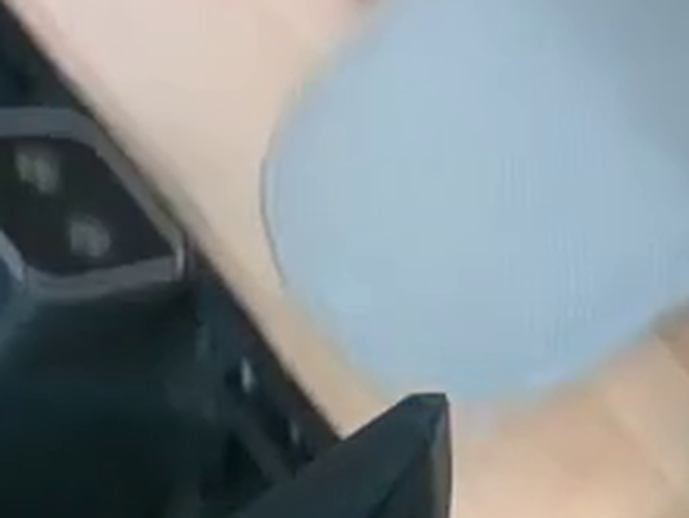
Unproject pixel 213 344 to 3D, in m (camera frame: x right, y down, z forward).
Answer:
(-0.028, 0.020, 0.246)

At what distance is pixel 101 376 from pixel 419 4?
0.340ft

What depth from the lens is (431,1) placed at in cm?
22.1

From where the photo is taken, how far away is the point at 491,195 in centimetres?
21.7

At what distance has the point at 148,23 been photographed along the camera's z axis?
254mm

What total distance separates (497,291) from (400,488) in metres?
0.135

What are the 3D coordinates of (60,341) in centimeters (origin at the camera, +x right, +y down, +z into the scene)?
(-5.3, 1.6, 21.5)

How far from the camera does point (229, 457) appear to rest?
9.76 inches

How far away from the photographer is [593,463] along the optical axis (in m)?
0.211

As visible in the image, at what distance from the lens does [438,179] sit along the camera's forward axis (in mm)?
223

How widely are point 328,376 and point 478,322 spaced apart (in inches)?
1.51

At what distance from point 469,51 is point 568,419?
0.268ft

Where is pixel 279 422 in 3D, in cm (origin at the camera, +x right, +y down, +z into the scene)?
(-1.3, 3.8, 24.3)

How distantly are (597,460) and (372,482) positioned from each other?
13.8 cm

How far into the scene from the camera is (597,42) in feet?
0.663

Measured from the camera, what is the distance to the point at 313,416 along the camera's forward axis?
9.46 inches

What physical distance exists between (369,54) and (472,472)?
0.095 m

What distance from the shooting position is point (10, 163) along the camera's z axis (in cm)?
22.2
